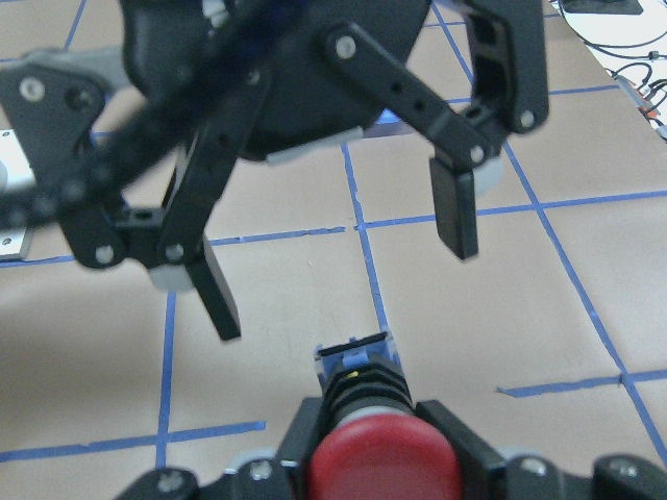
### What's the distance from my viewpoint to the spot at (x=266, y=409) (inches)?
19.3 inches

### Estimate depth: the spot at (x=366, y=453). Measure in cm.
11.8 centimeters

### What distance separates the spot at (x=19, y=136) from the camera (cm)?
13.3 centimeters

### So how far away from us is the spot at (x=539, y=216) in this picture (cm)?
64.2 centimeters

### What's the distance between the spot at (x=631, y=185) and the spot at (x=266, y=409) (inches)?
22.5 inches

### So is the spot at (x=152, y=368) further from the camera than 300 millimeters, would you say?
Yes

